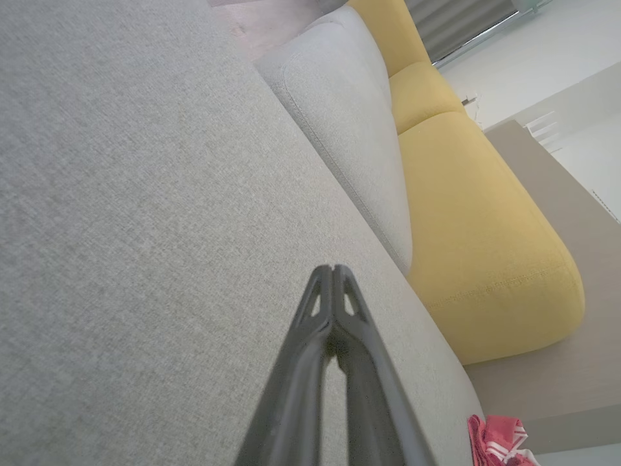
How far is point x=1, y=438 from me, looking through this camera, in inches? 4.0 inches
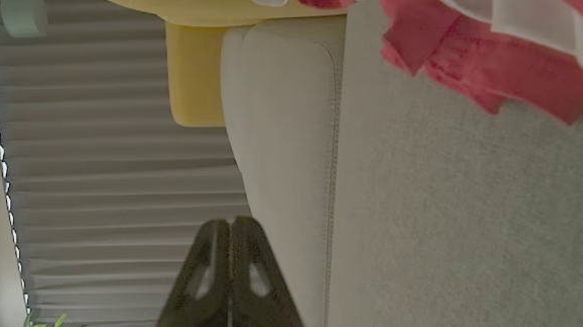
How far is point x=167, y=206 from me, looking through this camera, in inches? 160.1 inches
